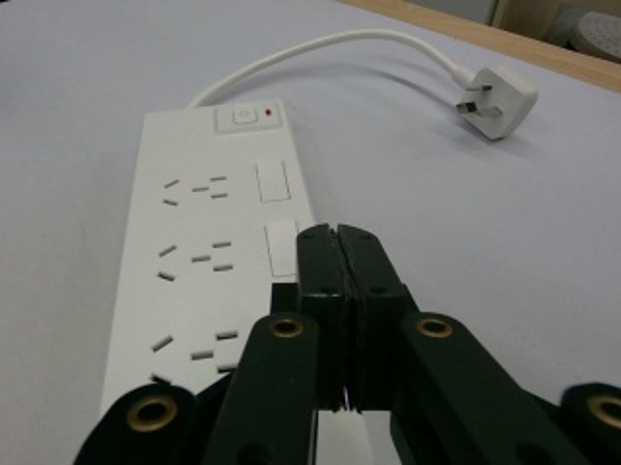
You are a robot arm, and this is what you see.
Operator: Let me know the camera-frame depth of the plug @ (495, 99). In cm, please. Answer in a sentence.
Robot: The camera sees the plug @ (495, 99) at a depth of 25.7 cm.
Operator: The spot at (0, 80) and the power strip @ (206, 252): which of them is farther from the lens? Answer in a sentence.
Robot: Of the spot at (0, 80) and the power strip @ (206, 252), the more remote from the camera is the spot at (0, 80).
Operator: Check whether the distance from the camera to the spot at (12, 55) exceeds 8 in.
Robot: yes
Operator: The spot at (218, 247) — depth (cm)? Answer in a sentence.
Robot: The estimated depth of the spot at (218, 247) from the camera is 18.0 cm.
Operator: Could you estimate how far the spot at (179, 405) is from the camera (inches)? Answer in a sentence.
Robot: Looking through the camera, the spot at (179, 405) is about 2.3 in away.
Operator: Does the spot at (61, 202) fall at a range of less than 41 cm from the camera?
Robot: yes
